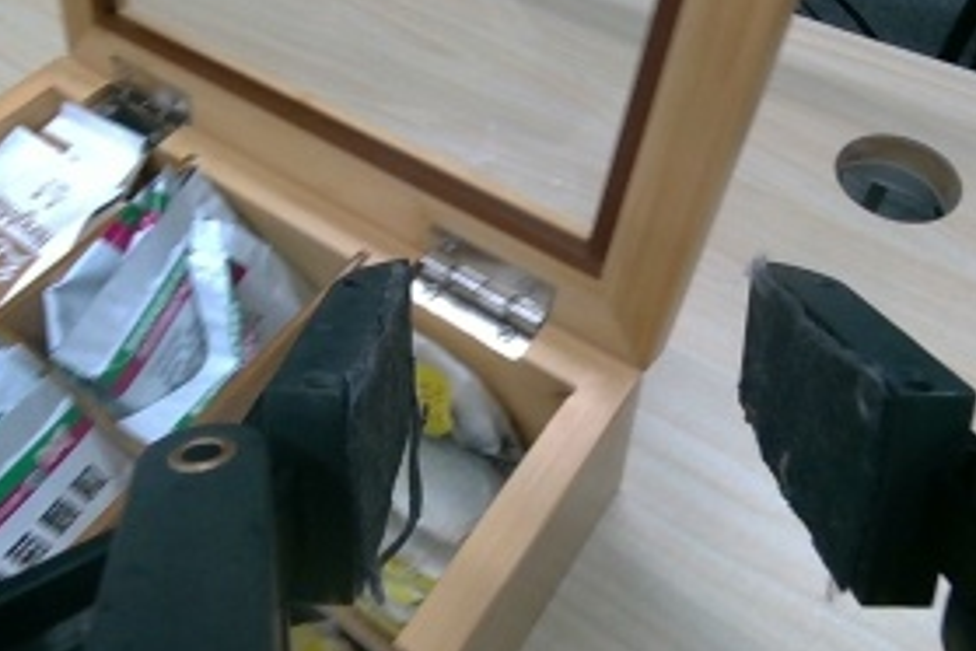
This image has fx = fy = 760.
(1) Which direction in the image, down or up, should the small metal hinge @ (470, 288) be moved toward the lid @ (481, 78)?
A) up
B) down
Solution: A) up
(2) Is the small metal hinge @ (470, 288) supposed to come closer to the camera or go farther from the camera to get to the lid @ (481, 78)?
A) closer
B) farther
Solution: B) farther
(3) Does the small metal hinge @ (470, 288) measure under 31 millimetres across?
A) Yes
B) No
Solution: A) Yes
